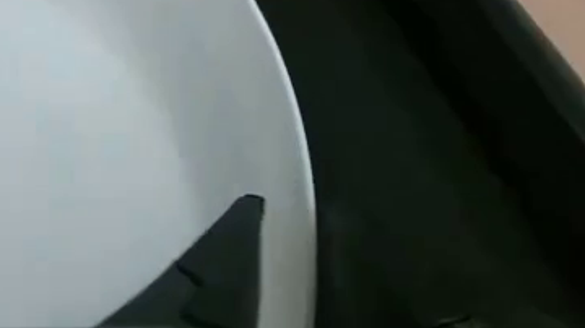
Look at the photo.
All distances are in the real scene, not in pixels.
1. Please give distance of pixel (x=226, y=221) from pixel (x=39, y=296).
It's about 6.9 cm.
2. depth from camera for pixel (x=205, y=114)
Its depth is about 13.5 cm.
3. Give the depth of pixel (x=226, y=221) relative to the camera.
Close to 9.1 cm.
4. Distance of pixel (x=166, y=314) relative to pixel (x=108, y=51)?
I get 10.8 cm.
